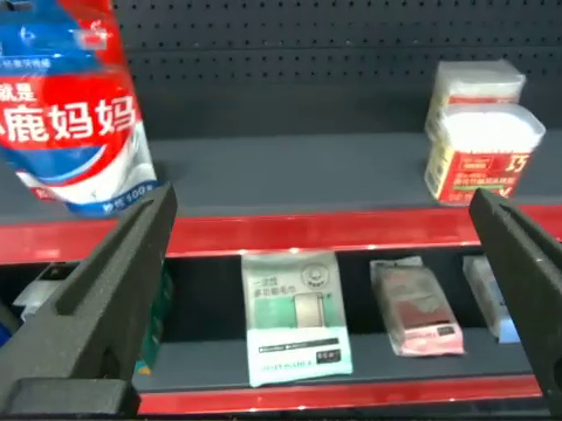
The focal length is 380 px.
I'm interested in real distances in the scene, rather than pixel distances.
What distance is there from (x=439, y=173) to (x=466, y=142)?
41mm

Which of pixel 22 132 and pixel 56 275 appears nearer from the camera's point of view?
pixel 22 132

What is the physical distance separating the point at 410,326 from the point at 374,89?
0.42 meters

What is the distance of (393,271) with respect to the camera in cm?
77.4

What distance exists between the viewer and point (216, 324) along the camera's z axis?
2.373 feet

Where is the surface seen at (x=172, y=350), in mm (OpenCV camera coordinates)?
(-190, 247, 685)

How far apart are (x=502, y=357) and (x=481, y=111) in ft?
1.74

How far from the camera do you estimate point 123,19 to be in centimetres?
54.8

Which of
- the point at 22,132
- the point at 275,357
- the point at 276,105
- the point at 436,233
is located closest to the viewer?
the point at 22,132

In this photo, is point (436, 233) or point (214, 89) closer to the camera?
point (436, 233)

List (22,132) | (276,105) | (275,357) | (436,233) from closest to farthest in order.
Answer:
(22,132)
(436,233)
(276,105)
(275,357)

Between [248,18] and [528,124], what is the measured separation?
0.39m

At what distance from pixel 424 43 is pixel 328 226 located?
36.8 centimetres

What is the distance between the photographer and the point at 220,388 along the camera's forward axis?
2.053ft

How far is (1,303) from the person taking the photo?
674 mm

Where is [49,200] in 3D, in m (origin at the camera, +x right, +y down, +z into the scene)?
(-0.231, -0.010, 0.395)

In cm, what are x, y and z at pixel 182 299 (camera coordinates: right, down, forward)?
(-19.2, 17.6, 76.1)

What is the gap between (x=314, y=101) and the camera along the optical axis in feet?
1.80

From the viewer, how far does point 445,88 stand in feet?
1.40

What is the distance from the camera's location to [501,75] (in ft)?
1.35

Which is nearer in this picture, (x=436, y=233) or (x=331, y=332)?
(x=436, y=233)

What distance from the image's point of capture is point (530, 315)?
0.09m

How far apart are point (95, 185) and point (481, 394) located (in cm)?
70.2
